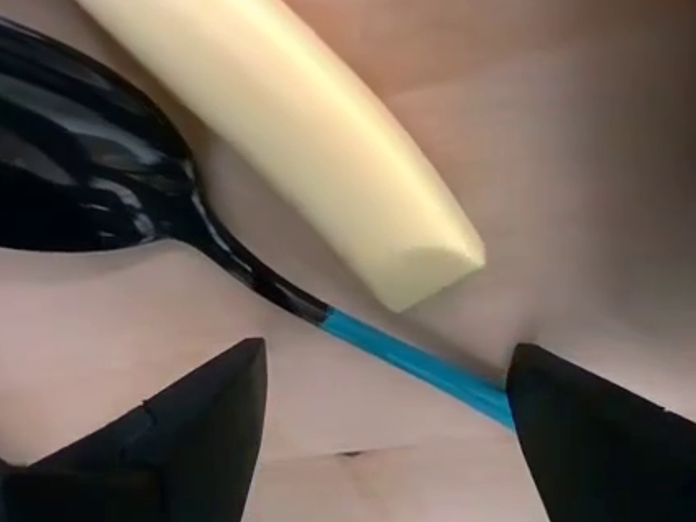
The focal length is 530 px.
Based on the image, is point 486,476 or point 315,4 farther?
point 486,476

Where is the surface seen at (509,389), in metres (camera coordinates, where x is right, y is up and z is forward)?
(0.031, -0.025, 0.102)

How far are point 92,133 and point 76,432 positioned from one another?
95 millimetres

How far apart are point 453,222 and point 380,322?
28 mm

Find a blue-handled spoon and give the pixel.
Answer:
(32, 155)

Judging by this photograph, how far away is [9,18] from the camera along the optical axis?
0.074 m

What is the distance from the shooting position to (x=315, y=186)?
0.258 ft

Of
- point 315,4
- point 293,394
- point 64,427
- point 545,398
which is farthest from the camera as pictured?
point 64,427

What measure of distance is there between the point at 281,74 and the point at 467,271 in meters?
0.040

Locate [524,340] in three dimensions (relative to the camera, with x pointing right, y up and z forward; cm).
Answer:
(3.3, -1.5, 9.9)

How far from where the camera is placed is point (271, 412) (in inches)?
4.83

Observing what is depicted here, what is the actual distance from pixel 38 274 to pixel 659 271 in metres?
0.112

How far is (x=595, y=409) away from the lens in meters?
0.074

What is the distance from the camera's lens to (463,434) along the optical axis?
4.71 inches

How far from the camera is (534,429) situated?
0.091 meters

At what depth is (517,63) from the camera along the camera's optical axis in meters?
0.068

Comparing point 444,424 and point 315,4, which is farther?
point 444,424

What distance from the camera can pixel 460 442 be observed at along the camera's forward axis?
12.2 cm
